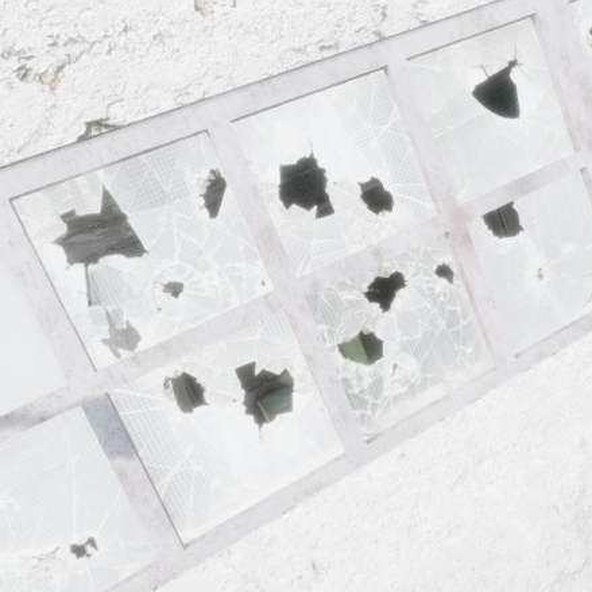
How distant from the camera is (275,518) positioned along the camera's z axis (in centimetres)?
268

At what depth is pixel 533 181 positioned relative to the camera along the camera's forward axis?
3235 millimetres

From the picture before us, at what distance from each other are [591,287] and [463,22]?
898cm

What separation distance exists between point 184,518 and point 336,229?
650 inches

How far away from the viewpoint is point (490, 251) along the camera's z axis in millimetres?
10926

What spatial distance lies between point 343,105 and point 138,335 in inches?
527

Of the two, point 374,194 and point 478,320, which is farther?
point 374,194

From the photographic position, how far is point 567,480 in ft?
10.9

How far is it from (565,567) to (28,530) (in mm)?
7999

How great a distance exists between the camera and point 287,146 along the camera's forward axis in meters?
14.1

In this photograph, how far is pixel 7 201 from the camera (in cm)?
226

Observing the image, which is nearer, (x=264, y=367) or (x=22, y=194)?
(x=22, y=194)

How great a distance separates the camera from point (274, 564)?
8.76 ft

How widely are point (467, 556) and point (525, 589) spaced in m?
0.60

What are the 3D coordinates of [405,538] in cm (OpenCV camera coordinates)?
(74, 164, 293)

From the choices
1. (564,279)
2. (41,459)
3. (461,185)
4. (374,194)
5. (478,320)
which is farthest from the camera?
(374,194)

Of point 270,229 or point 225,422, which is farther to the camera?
point 225,422

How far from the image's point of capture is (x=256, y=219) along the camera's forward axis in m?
2.65

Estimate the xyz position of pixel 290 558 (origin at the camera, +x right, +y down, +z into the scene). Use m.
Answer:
(-0.04, 1.66, 2.70)

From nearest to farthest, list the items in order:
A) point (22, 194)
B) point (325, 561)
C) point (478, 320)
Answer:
point (22, 194), point (325, 561), point (478, 320)

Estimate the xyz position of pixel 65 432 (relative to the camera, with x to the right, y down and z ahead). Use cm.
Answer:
(-875, 517, 1597)

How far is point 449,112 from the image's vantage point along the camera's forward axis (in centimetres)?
2359

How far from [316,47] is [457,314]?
1161 centimetres
